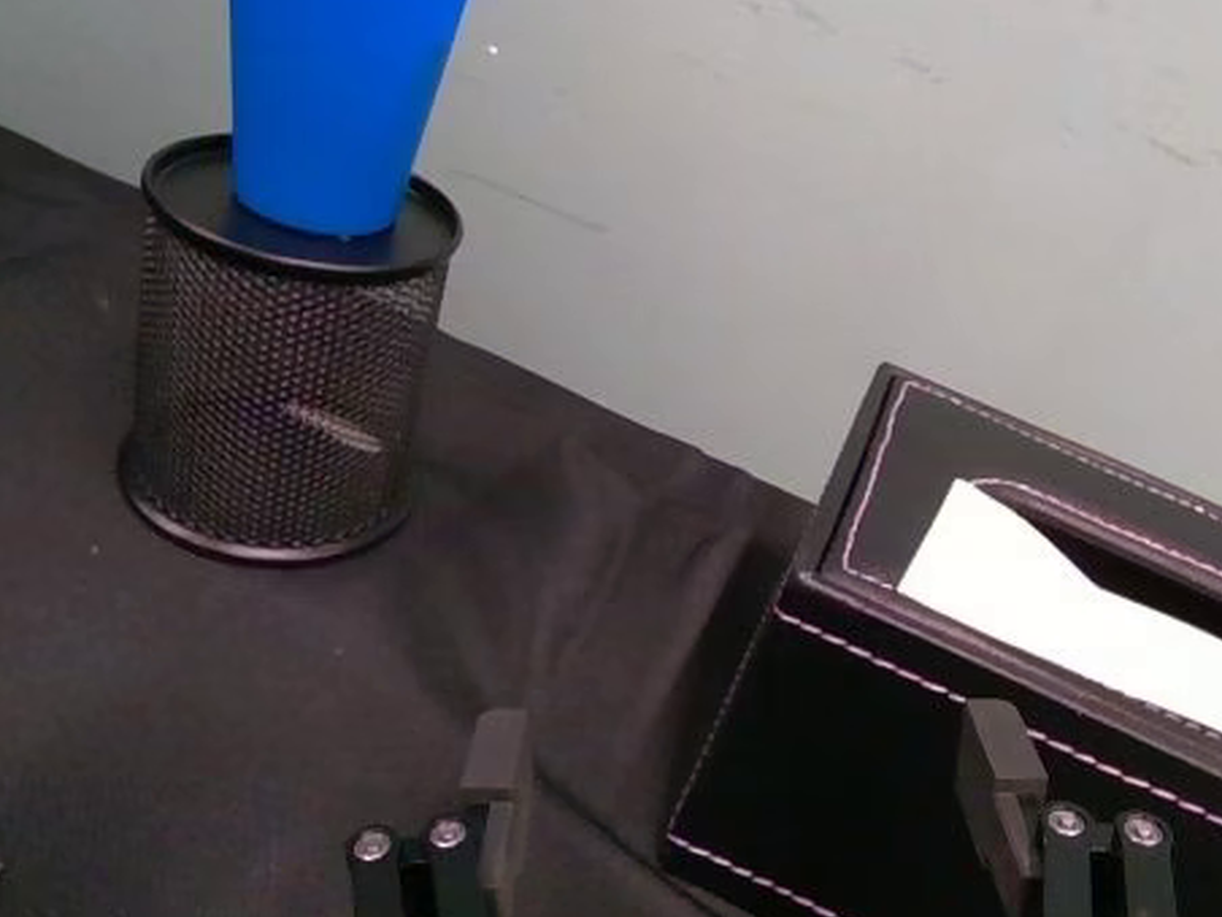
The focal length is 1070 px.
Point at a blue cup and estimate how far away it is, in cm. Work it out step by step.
Location: (339, 41)
Endpoints: (231, 21), (436, 89)
Size in pixels = sqrt((436 - 231)**2 + (89 - 21)**2) = 216 px
Actual size ~ 5.0 cm
Depth = focal length * actual size / size in pixels = 1070 * 5.0 / 216 = 24.8 cm
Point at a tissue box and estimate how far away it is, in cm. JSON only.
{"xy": [1212, 907], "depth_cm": 21.0}
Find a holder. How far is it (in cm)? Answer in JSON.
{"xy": [296, 374], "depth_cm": 27.1}
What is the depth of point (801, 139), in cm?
66.5
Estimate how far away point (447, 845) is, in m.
0.14
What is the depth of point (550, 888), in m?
0.24
